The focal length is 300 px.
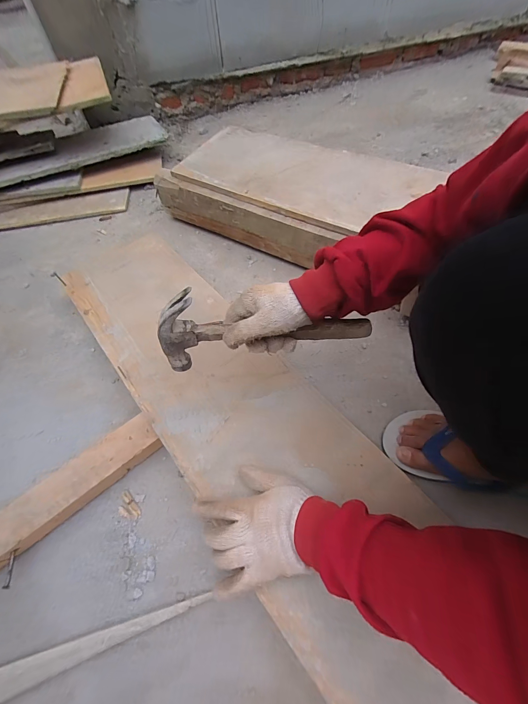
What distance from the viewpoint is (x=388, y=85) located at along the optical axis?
3.584 feet

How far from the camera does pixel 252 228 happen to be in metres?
0.65

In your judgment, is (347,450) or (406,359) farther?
(406,359)

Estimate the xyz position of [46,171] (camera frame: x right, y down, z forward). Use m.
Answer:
(-0.610, -0.508, 0.815)

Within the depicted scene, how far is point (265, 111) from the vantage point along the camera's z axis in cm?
108.2

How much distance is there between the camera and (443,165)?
2.744 ft

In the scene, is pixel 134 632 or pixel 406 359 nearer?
pixel 134 632

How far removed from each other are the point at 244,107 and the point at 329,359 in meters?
1.08

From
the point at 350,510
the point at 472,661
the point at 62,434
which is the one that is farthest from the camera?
the point at 62,434

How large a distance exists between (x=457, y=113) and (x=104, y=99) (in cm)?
105.3

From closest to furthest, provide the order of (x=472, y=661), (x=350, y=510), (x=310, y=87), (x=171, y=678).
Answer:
1. (x=472, y=661)
2. (x=350, y=510)
3. (x=171, y=678)
4. (x=310, y=87)

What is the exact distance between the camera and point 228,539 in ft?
1.18

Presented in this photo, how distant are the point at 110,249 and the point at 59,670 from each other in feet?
2.41

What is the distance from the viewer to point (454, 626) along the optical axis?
19.7cm

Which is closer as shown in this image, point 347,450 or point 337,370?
point 347,450

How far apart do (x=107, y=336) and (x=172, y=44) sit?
3.429 feet

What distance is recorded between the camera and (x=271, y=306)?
0.34 meters

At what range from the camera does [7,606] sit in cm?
38.9

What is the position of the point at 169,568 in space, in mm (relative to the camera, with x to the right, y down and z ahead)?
(-129, 294, 408)

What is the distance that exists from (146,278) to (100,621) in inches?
21.73

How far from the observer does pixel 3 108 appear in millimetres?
702

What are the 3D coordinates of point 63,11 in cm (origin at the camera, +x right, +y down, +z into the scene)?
(-57.0, -96.8, 81.9)

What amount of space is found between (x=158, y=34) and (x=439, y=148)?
0.93 metres
